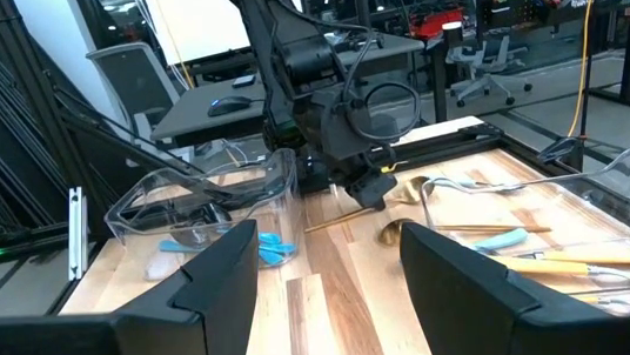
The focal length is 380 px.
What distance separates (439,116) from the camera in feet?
9.31

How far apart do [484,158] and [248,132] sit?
61.4 cm

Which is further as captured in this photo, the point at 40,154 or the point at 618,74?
the point at 618,74

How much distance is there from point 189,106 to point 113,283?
2.674 feet

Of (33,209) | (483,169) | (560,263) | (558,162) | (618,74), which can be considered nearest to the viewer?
(560,263)

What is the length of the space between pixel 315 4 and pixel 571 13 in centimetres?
186.5

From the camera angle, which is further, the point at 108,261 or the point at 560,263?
the point at 108,261

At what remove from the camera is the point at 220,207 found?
25.54 inches

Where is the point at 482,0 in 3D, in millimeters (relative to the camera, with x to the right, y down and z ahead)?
(912, -966, 2063)

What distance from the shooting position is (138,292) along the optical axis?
0.52 metres

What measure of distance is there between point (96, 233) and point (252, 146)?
490mm

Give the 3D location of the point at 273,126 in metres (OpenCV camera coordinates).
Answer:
(-0.068, -0.083, 0.611)

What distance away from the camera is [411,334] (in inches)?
14.91

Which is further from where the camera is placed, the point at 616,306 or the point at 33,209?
the point at 33,209

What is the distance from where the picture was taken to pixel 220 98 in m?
1.26

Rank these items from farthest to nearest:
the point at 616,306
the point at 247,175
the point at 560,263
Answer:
1. the point at 247,175
2. the point at 560,263
3. the point at 616,306

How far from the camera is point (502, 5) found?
2.05 metres

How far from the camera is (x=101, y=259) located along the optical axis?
61.7cm

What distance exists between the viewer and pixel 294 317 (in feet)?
1.40

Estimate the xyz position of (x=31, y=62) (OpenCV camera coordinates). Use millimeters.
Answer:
(-424, -171, 544)

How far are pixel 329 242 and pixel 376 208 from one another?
95mm

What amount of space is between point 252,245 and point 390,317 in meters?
0.35

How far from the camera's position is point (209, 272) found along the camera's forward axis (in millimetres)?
71
